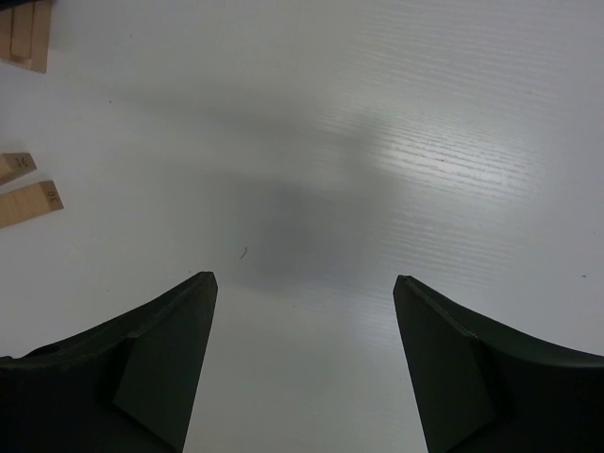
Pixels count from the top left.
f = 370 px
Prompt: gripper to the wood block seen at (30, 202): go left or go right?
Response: left

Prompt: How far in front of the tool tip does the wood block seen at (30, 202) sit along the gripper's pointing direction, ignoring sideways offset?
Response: 5.2 in

